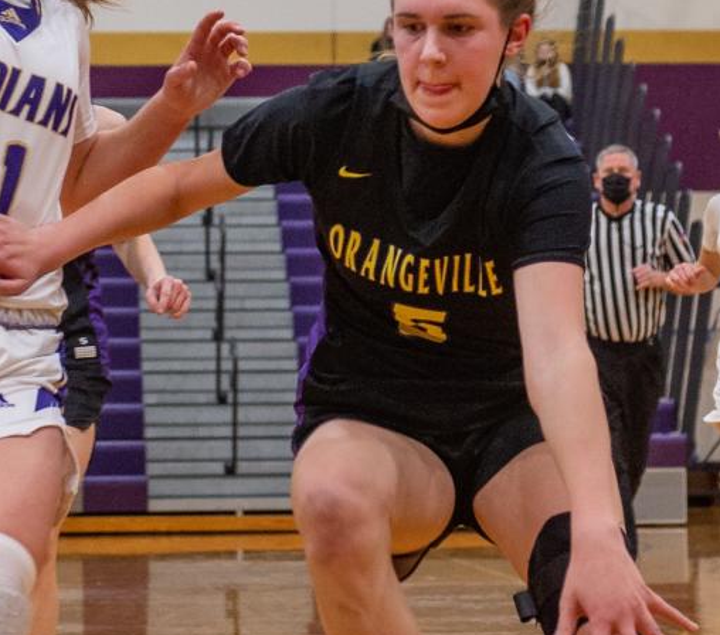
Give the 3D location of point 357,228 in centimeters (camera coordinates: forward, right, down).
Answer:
(348, 0, -15)

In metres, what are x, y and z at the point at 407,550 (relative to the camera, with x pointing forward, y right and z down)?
(3.56, 0.08, 0.41)

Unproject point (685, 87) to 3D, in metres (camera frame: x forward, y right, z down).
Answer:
(20.28, 3.24, -2.30)

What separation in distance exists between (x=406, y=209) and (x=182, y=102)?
0.45m

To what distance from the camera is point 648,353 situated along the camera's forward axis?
7.51 m

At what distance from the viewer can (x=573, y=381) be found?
3047 millimetres

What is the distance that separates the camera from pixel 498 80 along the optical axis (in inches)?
135

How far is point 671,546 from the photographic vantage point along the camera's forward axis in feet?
43.0

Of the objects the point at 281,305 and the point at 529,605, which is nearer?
the point at 529,605

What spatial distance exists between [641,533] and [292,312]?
4181 mm

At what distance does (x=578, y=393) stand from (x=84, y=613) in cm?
650

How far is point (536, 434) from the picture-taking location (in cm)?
346

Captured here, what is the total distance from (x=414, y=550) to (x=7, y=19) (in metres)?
1.14

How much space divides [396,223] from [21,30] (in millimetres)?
698

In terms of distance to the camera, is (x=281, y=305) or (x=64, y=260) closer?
(x=64, y=260)

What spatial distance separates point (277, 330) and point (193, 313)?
2.41 ft

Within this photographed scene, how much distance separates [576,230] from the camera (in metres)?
3.24

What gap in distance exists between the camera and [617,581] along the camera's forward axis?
280 cm

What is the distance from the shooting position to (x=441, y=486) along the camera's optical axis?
3477 millimetres

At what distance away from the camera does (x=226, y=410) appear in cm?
1646
